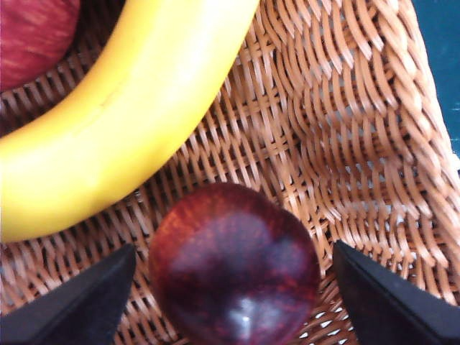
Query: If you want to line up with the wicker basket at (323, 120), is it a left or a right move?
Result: Right.
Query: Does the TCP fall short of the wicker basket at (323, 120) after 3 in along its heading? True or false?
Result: False.
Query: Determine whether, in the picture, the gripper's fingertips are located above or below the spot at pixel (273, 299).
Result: Above.
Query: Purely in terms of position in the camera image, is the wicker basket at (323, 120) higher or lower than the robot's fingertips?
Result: Higher.
